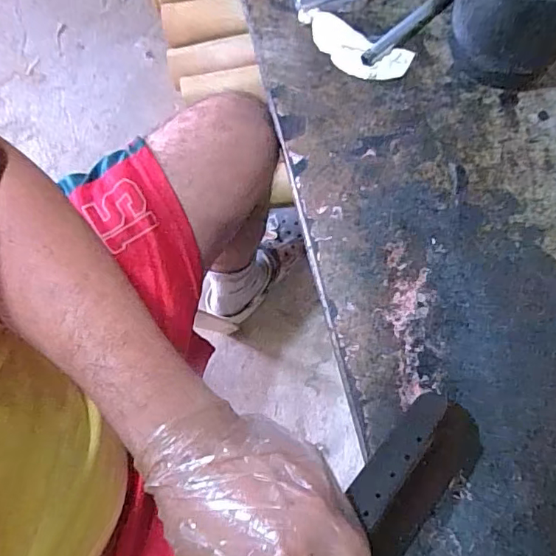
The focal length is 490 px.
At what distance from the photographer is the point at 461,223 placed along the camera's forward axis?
1.498ft

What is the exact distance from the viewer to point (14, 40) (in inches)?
48.01

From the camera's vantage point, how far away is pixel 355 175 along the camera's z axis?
476mm

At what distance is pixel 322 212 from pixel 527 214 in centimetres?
19.1

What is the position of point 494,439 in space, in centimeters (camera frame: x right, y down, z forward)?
(18.6, 14.0, 40.1)

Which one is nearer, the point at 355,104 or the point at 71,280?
the point at 71,280

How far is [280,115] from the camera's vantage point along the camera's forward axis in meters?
0.502

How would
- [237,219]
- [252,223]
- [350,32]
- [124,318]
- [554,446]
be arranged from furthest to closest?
[252,223], [237,219], [350,32], [554,446], [124,318]

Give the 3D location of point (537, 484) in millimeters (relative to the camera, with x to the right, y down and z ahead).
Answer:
(219, 174, 389)

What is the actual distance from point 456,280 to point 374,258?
0.077 metres

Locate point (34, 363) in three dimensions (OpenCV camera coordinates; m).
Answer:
(-0.167, 0.061, 0.345)

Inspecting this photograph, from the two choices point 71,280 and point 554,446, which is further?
point 554,446

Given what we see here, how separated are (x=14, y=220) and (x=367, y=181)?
0.976 feet

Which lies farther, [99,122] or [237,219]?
[99,122]

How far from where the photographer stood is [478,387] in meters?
0.413

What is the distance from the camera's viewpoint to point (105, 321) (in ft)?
0.962

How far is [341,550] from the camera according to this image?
0.807 feet

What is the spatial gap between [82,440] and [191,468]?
0.147 m

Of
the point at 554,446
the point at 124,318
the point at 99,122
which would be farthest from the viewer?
the point at 99,122

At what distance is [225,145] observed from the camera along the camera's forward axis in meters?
0.523

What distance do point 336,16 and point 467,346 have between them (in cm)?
34.7

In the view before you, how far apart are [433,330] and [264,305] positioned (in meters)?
0.585

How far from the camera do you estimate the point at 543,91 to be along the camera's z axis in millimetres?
488
